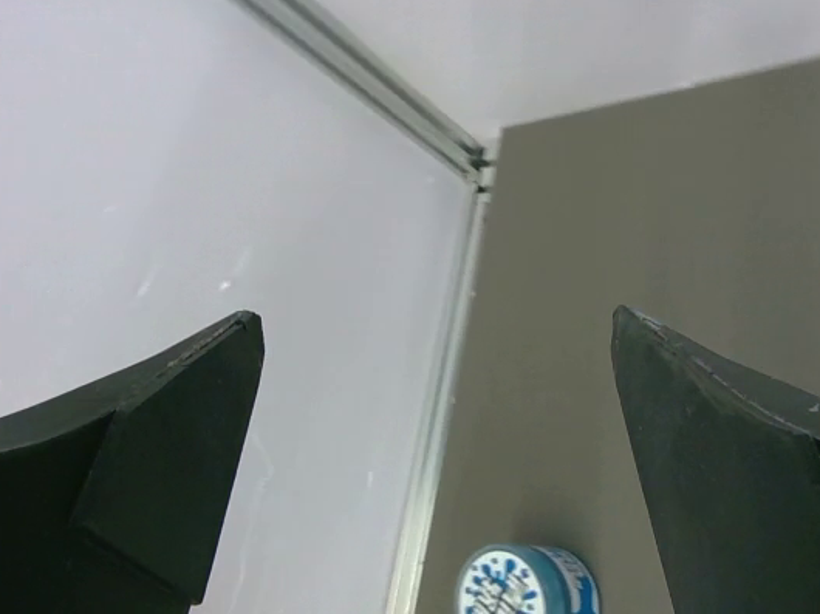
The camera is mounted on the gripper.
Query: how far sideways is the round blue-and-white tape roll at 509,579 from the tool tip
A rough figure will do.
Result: Right: 5 cm
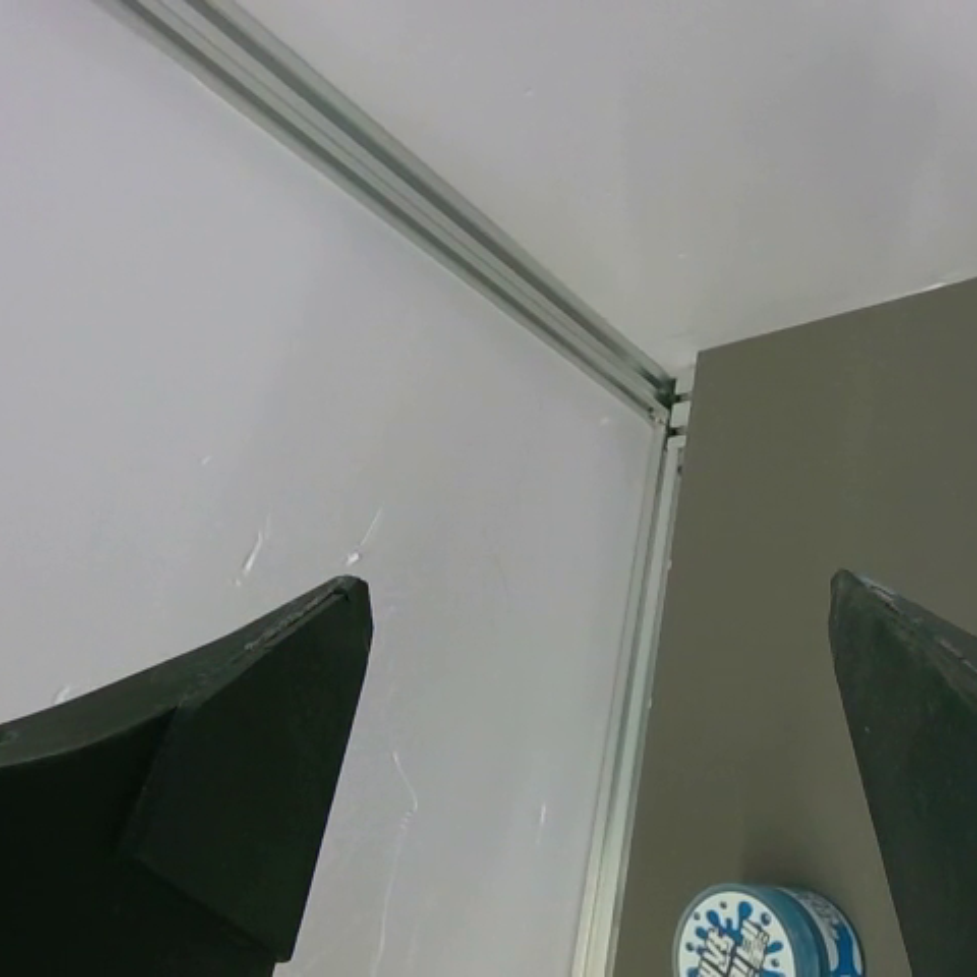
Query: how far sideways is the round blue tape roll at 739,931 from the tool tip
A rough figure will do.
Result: Right: 7 cm
